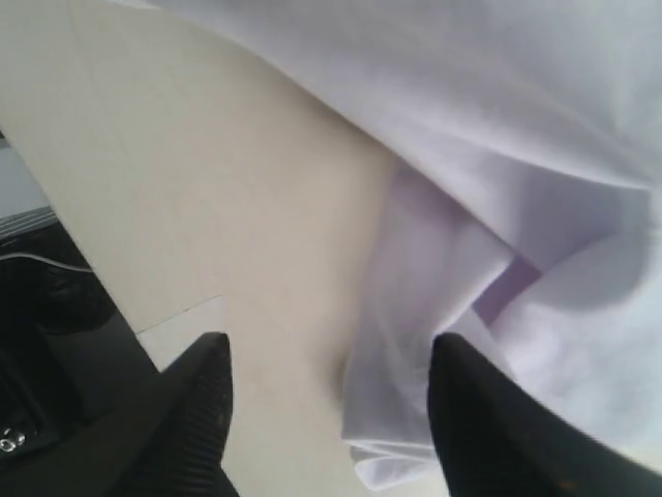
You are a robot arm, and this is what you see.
- From the camera, how far is point (x=229, y=91)?
- 7.5 inches
- Give me the depth of point (x=321, y=210).
- 8.2 inches
- How far is point (x=572, y=138) away from point (x=415, y=93)?
- 2.4 inches
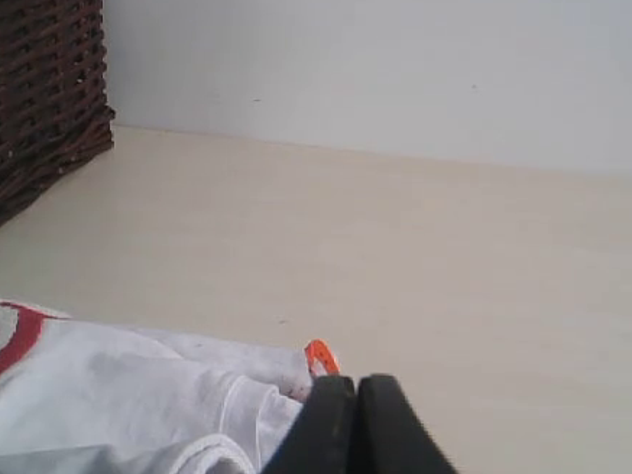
- From the camera, how far is point (x=342, y=403)?
- 4.1 inches
- Give me the depth of point (x=611, y=408).
- 16.3 inches
- How far is point (x=411, y=19) away from point (x=501, y=386)?
- 14.6 inches
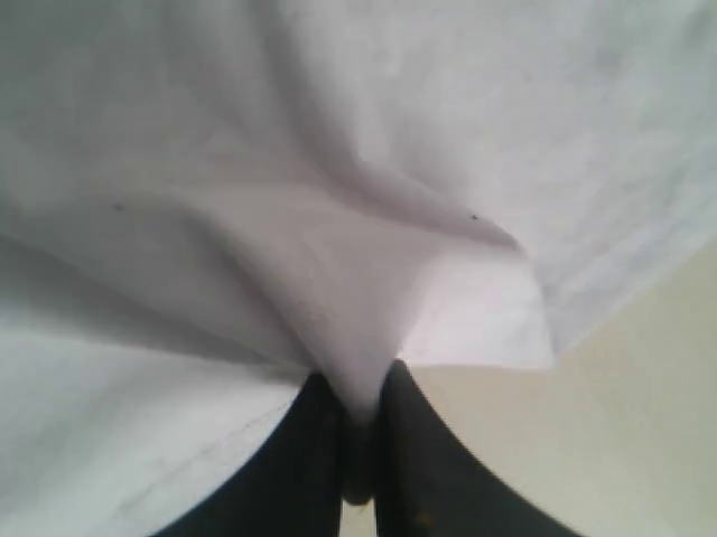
- From the camera, how far is point (x=486, y=349)?
- 7.1 inches
- Give me the depth of point (x=387, y=401).
- 3.8 inches
- How far is point (x=631, y=275) away from point (x=486, y=349)?
- 2.1 inches
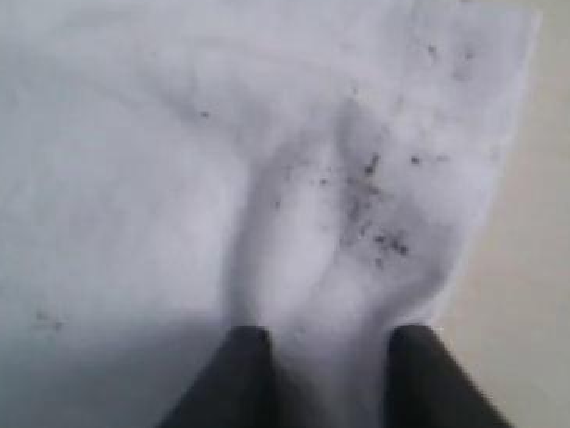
- From the camera, how far is point (x=172, y=216)?
- 5.3 inches
- Give me the depth of point (x=17, y=21).
- 5.5 inches
- How far is point (x=528, y=244) away from point (x=488, y=302)?
- 0.5 inches
